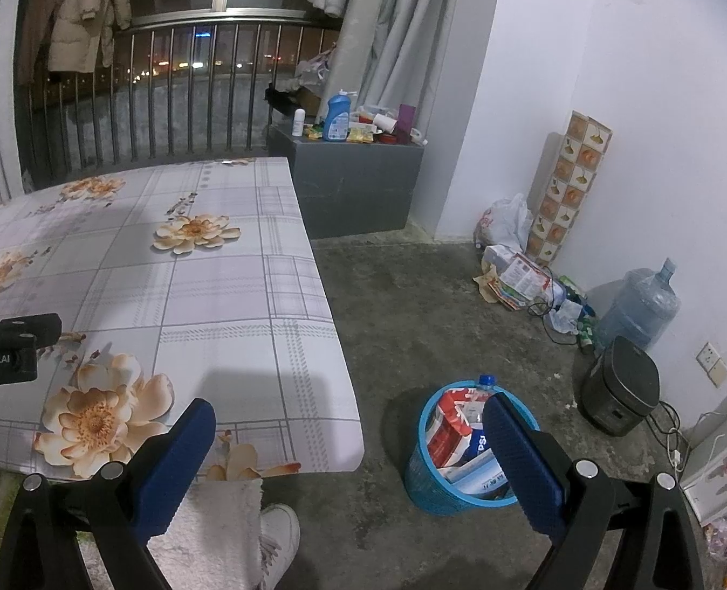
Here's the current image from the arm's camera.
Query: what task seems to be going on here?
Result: unclear, nothing held in the gripper
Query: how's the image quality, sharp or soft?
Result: a bit soft and grainy
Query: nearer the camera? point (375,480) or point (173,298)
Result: point (173,298)
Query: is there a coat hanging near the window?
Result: Yes, a light puffy coat is hanging at the top left.
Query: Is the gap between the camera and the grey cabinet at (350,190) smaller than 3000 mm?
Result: yes
